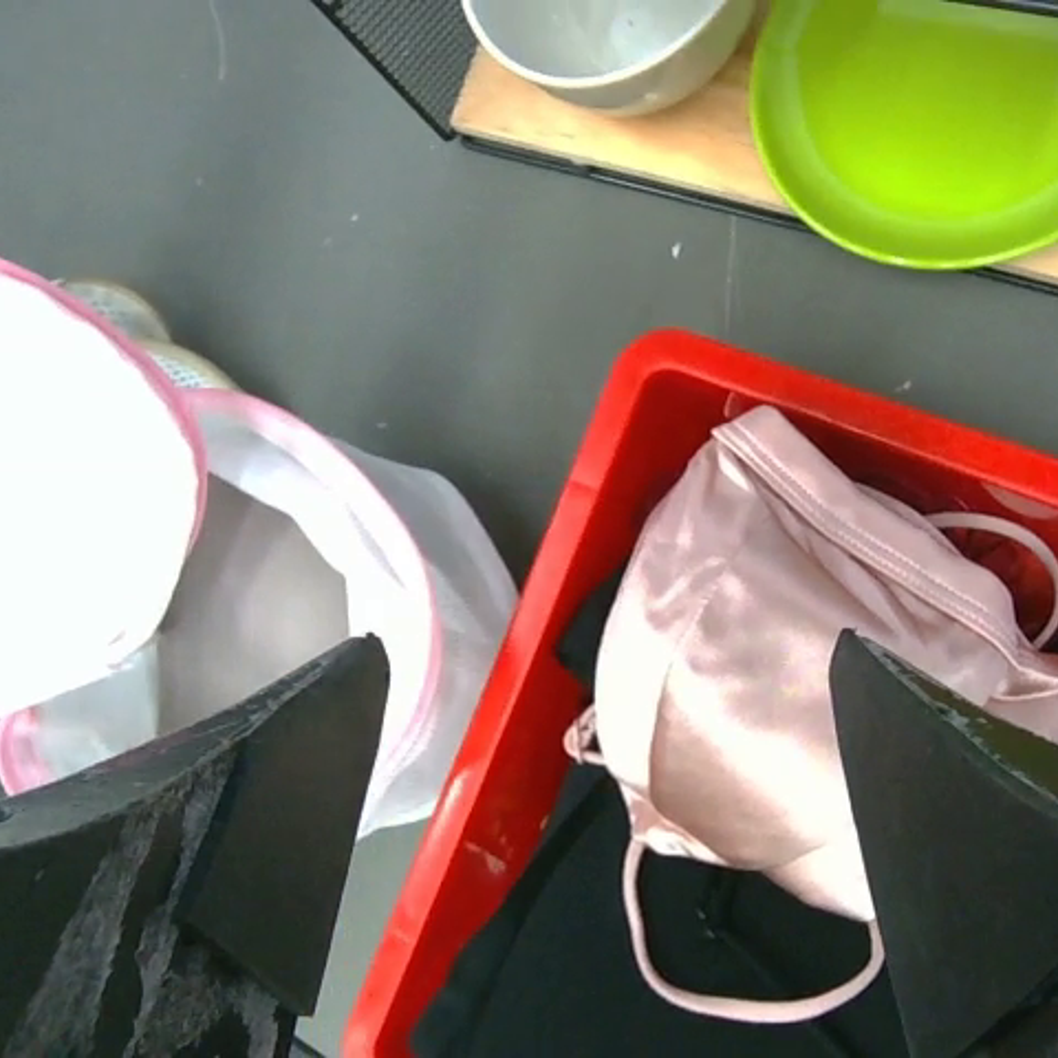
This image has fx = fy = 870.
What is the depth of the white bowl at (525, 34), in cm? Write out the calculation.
Actual size ~ 8.6 cm
Edge pixels: (494, 57), (728, 57)
Size in pixels = 728 - 494 = 234 px
Depth = focal length * actual size / size in pixels = 870 * 8.6 / 234 = 32.0 cm
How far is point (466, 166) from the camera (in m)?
0.407
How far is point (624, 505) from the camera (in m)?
0.308
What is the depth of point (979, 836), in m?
0.089
